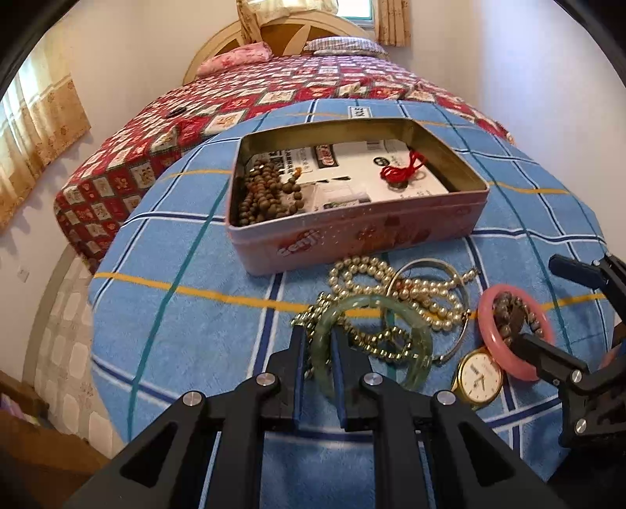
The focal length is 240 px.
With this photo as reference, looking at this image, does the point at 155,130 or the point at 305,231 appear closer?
the point at 305,231

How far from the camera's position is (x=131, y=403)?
0.101 m

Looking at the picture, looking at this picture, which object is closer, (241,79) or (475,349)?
(475,349)

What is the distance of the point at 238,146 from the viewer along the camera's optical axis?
0.664 feet

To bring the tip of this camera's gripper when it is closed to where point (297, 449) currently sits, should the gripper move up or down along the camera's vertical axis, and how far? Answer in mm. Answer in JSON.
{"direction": "down", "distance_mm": 55}

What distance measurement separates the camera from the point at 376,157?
25.0 centimetres

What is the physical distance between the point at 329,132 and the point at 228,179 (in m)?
0.124

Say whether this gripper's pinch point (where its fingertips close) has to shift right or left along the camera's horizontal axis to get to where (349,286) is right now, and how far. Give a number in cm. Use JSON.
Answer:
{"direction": "right", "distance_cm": 2.3}

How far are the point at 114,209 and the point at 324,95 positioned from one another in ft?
2.360

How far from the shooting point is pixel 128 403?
101 mm

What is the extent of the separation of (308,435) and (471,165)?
327 millimetres

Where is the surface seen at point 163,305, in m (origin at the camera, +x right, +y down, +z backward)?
(-0.110, 0.026, -0.148)

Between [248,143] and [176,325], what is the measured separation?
0.193 m

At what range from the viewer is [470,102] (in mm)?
1377

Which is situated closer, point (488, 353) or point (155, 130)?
point (488, 353)

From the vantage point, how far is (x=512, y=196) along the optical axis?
199 mm

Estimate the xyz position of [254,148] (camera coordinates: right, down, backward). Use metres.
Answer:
(-0.067, -0.133, -0.234)

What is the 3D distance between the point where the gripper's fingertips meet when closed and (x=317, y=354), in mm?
21

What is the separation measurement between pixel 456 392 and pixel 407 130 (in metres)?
0.272

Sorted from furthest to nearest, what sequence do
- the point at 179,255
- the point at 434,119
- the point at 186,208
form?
the point at 434,119 → the point at 186,208 → the point at 179,255

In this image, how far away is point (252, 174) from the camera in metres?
0.209

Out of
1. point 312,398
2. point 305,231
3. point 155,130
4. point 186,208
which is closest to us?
point 312,398

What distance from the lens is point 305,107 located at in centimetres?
34.5

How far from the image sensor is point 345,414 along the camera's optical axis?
65mm

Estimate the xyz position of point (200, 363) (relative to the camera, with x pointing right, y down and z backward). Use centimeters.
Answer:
(-6.9, 5.7, -12.5)

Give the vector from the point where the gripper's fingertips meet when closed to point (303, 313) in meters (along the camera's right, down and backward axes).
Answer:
(-0.008, -0.007, -0.019)

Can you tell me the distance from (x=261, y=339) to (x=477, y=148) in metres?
0.370
